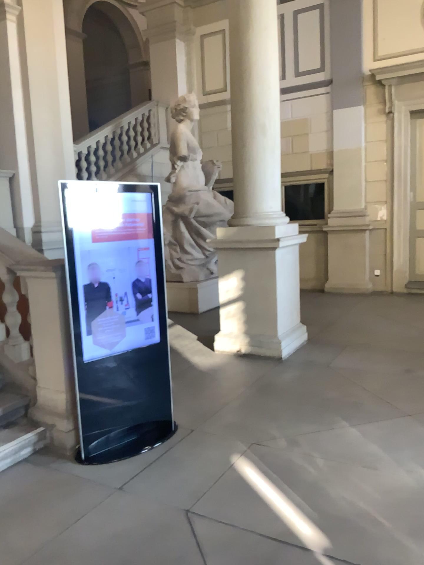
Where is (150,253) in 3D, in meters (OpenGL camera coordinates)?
(-0.44, 0.16, -3.38)

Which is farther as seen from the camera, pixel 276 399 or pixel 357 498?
pixel 276 399

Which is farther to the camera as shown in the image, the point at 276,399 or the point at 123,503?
the point at 276,399

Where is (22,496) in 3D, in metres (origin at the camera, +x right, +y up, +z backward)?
(-1.08, -1.26, -2.71)

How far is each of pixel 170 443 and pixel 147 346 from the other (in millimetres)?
689

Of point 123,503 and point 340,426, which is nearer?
point 123,503

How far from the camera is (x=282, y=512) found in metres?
2.45

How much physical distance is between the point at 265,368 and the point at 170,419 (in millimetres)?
1625

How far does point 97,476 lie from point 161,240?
204 centimetres

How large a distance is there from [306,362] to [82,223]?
2.89 meters

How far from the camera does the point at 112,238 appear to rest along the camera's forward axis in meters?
3.20

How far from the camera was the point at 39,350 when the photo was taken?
3.34m

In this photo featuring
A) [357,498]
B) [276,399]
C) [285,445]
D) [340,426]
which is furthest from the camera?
[276,399]

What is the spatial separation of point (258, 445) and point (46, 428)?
1495 mm

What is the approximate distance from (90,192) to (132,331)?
3.30ft

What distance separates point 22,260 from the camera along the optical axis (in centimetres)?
339

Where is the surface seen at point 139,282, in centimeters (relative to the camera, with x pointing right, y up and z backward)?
(-51, -4, -336)

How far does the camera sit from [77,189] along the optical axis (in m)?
3.13

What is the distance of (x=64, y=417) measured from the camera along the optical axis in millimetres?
3303

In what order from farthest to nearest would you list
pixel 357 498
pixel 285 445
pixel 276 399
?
pixel 276 399 → pixel 285 445 → pixel 357 498

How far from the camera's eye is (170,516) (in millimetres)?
2465

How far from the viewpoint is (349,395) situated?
3.99m

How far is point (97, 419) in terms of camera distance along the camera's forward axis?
3.13 meters
